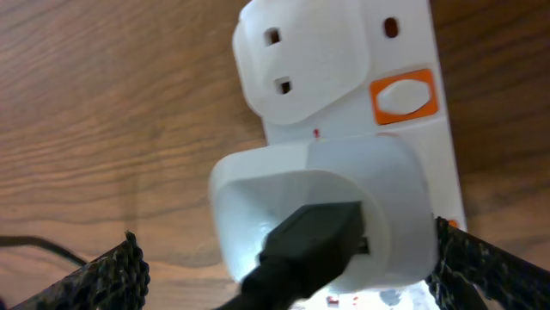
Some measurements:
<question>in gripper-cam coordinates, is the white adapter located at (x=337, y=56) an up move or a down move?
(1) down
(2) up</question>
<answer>(2)</answer>
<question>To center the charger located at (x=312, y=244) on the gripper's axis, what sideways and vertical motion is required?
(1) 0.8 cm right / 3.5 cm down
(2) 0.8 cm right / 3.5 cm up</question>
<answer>(2)</answer>
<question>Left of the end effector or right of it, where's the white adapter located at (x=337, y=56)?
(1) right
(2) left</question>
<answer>(1)</answer>
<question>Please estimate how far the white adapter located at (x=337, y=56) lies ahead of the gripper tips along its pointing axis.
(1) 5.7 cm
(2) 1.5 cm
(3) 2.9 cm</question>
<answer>(3)</answer>
